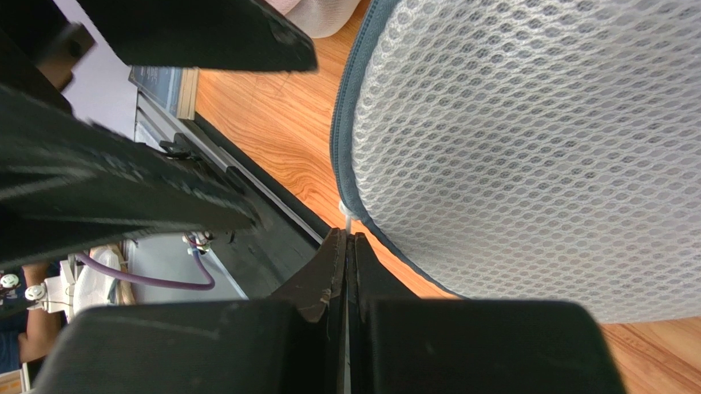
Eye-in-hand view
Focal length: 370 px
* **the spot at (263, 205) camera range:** 391 millimeters
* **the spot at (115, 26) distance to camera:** 126 millimeters
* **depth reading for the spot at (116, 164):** 72 millimeters
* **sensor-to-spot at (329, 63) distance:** 306 millimeters
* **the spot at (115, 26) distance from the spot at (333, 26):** 162 millimeters
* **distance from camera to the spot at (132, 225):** 93 millimeters
